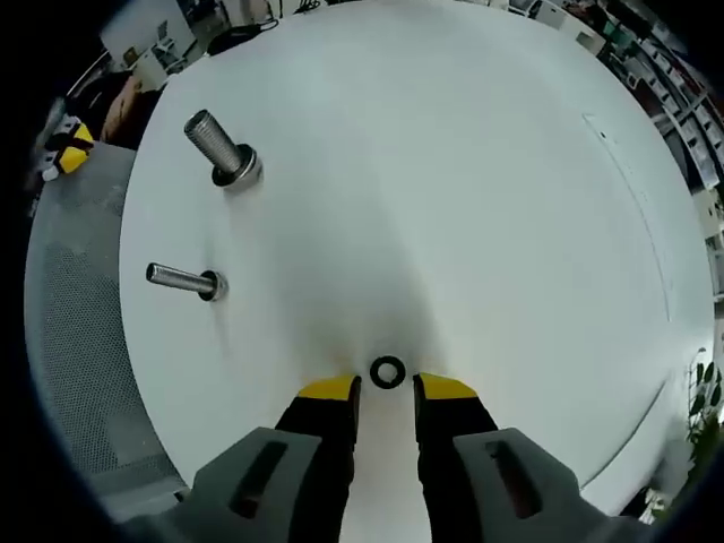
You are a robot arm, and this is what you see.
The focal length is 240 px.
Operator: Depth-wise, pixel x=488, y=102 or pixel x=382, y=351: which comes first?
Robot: pixel x=382, y=351
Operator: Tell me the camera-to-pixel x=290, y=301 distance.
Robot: 131 millimeters
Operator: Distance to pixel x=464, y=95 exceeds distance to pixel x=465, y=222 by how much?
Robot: 24 millimeters
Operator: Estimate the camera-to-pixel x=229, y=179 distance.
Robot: 129 millimeters
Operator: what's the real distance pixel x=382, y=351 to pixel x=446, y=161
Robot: 129 millimeters
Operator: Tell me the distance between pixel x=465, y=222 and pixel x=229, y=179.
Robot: 157 millimeters
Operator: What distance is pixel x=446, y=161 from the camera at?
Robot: 147 millimeters
